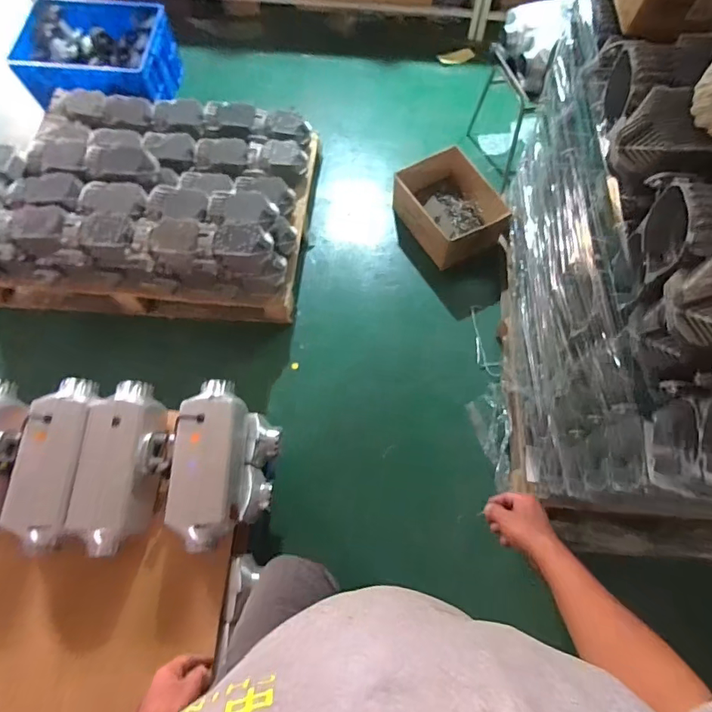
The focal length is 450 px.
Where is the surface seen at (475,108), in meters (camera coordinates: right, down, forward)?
(0.554, -1.137, 1.962)

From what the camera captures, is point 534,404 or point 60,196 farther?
point 60,196

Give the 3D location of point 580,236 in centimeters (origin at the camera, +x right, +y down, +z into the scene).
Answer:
(44.3, -23.5, 83.7)

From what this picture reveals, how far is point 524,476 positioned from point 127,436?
110.7 cm

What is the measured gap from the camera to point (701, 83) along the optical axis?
23.06 inches

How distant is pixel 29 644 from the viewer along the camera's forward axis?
3.523 ft

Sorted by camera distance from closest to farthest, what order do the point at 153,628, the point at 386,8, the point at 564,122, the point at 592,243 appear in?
the point at 592,243
the point at 564,122
the point at 153,628
the point at 386,8

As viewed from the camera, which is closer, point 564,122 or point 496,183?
point 564,122

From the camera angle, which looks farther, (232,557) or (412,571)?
(412,571)

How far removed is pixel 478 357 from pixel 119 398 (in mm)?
1140

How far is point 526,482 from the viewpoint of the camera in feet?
4.448

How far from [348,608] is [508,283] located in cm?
145.2

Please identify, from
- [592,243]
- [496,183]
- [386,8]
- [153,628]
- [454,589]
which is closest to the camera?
[592,243]

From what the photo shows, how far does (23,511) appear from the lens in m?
1.075

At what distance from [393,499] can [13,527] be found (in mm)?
1065

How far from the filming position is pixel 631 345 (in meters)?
0.671

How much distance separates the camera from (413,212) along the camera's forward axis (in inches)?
69.09

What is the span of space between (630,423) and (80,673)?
1.239 meters

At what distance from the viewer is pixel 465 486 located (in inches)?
60.64

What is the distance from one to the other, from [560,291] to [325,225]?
1.171m

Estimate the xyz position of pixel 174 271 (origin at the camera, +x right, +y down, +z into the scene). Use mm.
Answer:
(-571, -273, 1460)

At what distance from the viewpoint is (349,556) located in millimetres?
1589

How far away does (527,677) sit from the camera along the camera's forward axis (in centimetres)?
25.3
